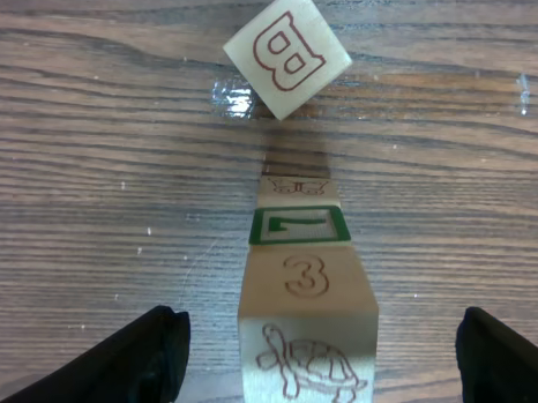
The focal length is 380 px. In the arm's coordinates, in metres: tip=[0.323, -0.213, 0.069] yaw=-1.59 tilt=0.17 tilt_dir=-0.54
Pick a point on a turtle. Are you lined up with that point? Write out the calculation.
Turtle: at (314, 366)
Where the gripper would land: (305, 328)
Gap right in the picture ≈ 0.001 m
Gap up in the picture ≈ 0.001 m
Picture right, in the arm's axes = (cos(yaw), sin(yaw)) = (cos(-1.59), sin(-1.59)) = (-0.019, -1.000)
Picture up, in the arm's axes = (-sin(yaw), cos(yaw)) = (1.000, -0.019)
Move = gap right · picture right + gap up · picture up = 0.001 · (-0.019, -1.000) + 0.001 · (1.000, -0.019) = (0.001, -0.001) m
Target = tip + move = (0.323, -0.213) + (0.001, -0.001) = (0.324, -0.214) m
Distance to move = √(0.001² + (-0.001)²) = 0.001 m
Lined up (within 0.02 m)? 0.001 < 0.02, so yes
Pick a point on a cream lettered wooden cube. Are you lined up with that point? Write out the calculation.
Cream lettered wooden cube: at (286, 52)
Where the gripper would land: (305, 328)
Gap right in the picture ≈ -0.002 m
Gap up in the picture ≈ 0.068 m
Picture right, in the arm's axes = (cos(yaw), sin(yaw)) = (cos(-1.59), sin(-1.59)) = (-0.019, -1.000)
Picture up, in the arm's axes = (-sin(yaw), cos(yaw)) = (1.000, -0.019)
Move = gap right · picture right + gap up · picture up = -0.002 · (-0.019, -1.000) + 0.068 · (1.000, -0.019) = (0.068, 0.001) m
Target = tip + move = (0.323, -0.213) + (0.068, 0.001) = (0.391, -0.212) m
Distance to move = √(0.068² + 0.001²) = 0.068 m
Lined up (within 0.02 m)? 0.068 ≥ 0.02, so no
